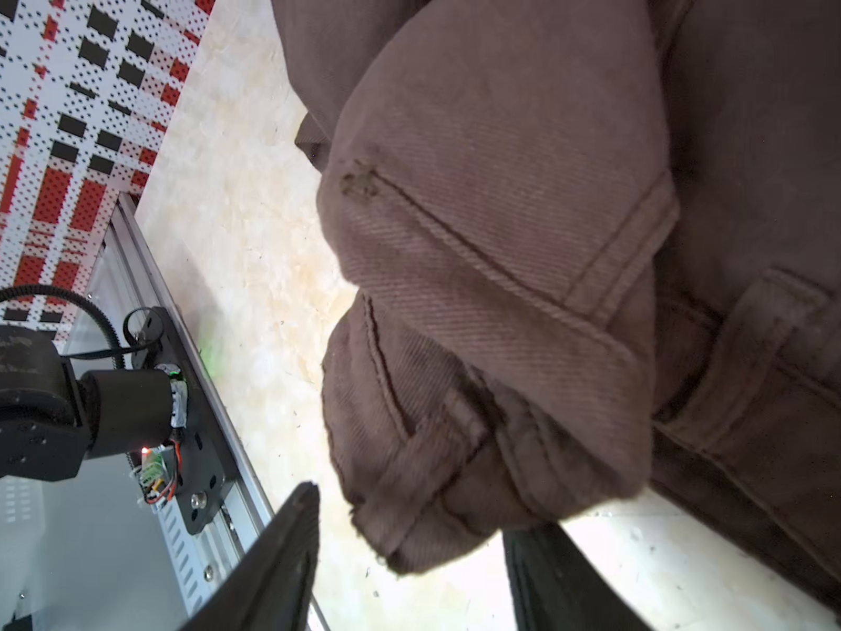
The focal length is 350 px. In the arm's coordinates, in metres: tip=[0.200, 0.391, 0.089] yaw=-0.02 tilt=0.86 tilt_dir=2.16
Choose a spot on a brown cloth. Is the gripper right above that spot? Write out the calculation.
Brown cloth: at (614, 187)
Where the gripper would land: (505, 463)
Gap right in the image ≈ 0.056 m
Gap up in the image ≈ 0.071 m
Image right, in the arm's axes = (cos(yaw), sin(yaw)) = (cos(-0.02), sin(-0.02)) = (1.000, -0.020)
Image up, in the arm's axes = (-sin(yaw), cos(yaw)) = (0.020, 1.000)
Move = gap right × image right + gap up × image up = 0.056 × (1.000, -0.020) + 0.071 × (0.020, 1.000) = (0.057, 0.070) m
Goal = tip + move = (0.200, 0.391) + (0.057, 0.070) = (0.257, 0.461) m
Distance to move = √(0.057² + 0.070²) = 0.090 m
Lined up (within 0.02 m)? 0.090 ≥ 0.02, so no
